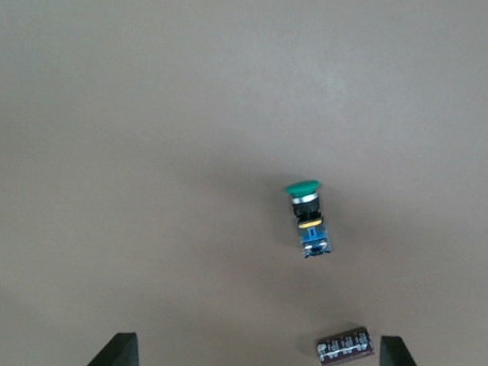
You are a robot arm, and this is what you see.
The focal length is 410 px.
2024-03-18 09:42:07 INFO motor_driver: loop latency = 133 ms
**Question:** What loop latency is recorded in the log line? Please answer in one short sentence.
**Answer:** The recorded loop latency is 133 ms.

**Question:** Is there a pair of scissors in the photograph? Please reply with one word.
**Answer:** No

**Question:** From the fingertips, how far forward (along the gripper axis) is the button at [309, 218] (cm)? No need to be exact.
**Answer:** 28 centimetres

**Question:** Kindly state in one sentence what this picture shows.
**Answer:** The picture shows a green-capped push-button component and a dark cylinder with pale markings on a plain surface, with the dark tips of a gripper at the bottom edge.

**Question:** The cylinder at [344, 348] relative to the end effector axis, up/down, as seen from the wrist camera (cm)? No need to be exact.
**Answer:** 15 centimetres down

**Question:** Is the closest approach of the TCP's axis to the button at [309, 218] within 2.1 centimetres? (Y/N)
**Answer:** N

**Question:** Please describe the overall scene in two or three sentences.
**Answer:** A plain greyish-beige surface fills most of the view. Near the centre right lies a push-button component with a green cap, a black body and a blue section, and a dark cylinder with pale printed markings lies near the bottom edge. Two dark gripper fingers are partly visible along the bottom of the image.

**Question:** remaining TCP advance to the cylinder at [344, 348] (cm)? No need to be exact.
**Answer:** 29 centimetres

